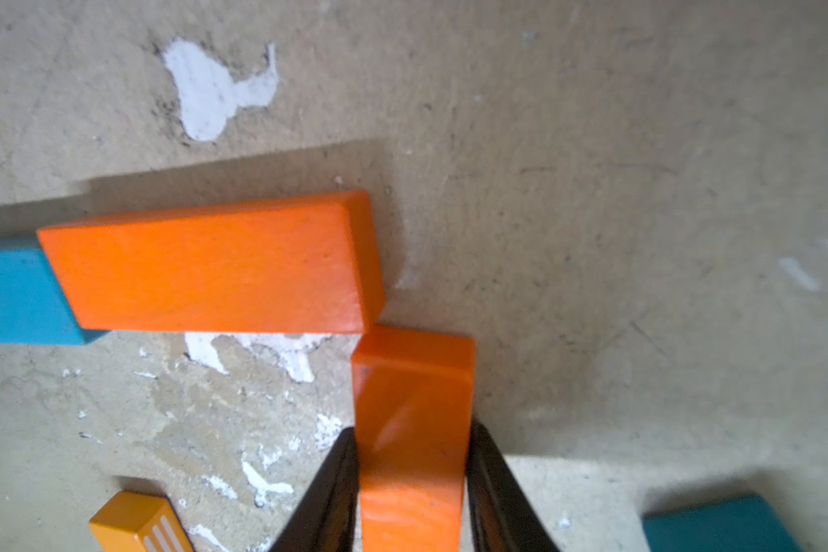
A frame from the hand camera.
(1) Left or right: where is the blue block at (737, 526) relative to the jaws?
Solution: Right
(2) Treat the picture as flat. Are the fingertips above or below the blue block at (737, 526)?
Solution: Above
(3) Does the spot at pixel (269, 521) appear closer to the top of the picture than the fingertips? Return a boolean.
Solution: False
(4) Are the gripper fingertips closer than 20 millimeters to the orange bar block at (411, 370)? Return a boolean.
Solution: False
